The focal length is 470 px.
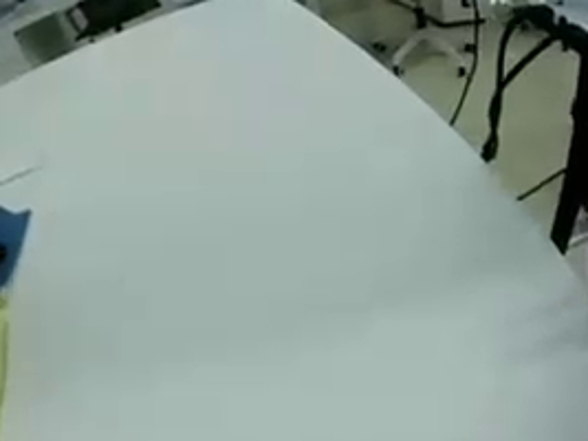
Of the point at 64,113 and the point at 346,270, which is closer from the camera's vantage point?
the point at 346,270

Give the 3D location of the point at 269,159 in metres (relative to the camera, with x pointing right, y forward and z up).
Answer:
(-0.023, 0.468, 0.060)

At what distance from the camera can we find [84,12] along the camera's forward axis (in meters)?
2.92

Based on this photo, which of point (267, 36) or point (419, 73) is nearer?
point (267, 36)

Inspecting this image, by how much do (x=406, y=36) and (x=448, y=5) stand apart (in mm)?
348

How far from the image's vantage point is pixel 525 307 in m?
0.29

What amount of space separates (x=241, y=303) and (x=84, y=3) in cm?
333.9

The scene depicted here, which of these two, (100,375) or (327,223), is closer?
(100,375)

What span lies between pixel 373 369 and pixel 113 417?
0.17 meters

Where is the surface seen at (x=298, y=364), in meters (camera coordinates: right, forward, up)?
(0.005, 0.287, -0.090)

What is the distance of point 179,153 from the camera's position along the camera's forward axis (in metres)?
0.52

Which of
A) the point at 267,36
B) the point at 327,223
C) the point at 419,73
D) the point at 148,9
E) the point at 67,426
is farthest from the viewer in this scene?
the point at 148,9

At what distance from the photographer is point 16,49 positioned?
2068mm

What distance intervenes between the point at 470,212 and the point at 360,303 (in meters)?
0.13

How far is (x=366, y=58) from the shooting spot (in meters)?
0.62

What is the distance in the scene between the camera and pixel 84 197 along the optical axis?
488mm

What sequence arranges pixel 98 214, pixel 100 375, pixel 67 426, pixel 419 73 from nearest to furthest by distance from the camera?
pixel 67 426, pixel 100 375, pixel 98 214, pixel 419 73

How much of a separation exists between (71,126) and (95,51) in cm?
42.2

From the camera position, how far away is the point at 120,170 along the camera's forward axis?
0.52 meters

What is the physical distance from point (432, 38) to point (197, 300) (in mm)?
2292

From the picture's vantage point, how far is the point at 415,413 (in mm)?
249

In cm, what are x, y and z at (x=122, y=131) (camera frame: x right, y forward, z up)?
(-22.7, 59.9, 12.7)

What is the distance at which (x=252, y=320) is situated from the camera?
1.049 feet
